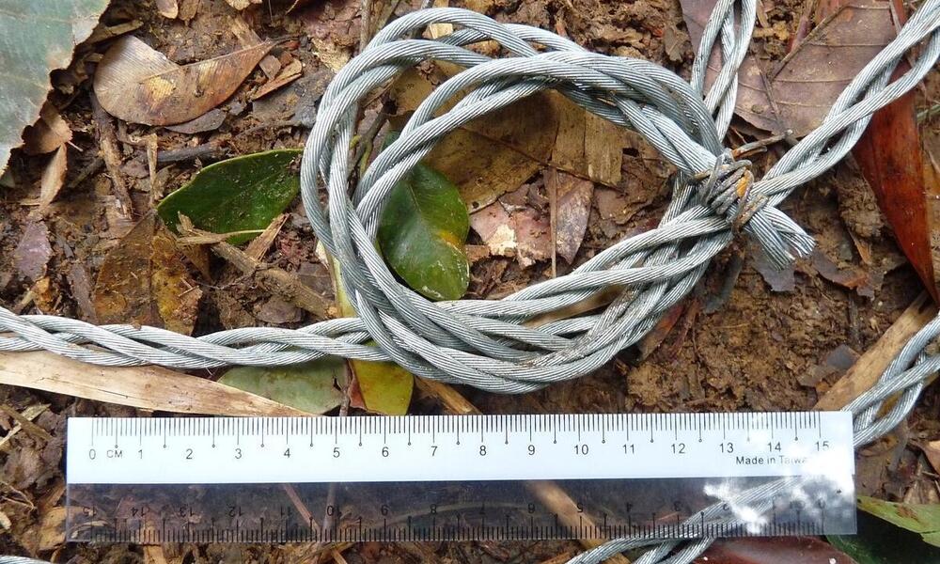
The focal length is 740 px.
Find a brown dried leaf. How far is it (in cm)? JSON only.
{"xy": [515, 140], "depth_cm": 16.0}
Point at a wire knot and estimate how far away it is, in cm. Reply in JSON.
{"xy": [730, 190], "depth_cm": 14.1}
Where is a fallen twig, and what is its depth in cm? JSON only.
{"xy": [270, 276], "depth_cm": 15.9}
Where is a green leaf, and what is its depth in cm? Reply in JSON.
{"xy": [373, 375], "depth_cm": 15.7}
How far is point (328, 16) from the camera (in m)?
0.168
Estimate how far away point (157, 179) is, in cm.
16.3
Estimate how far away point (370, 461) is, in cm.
15.4
